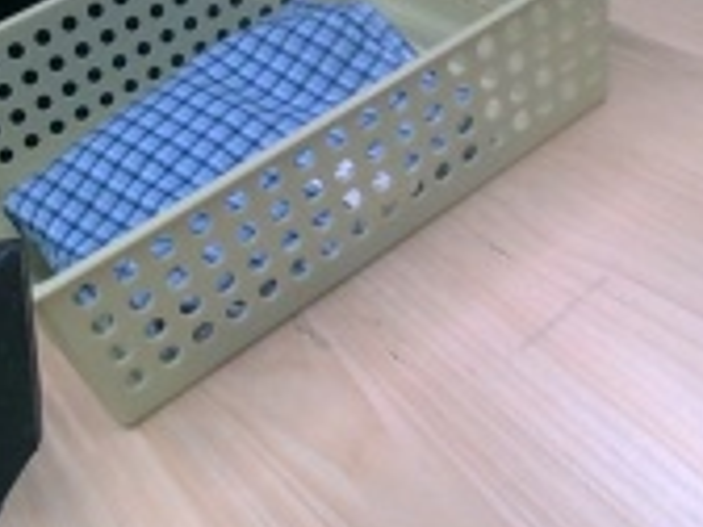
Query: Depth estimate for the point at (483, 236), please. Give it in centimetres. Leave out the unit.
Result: 38.5
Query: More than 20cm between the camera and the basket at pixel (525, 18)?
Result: Yes
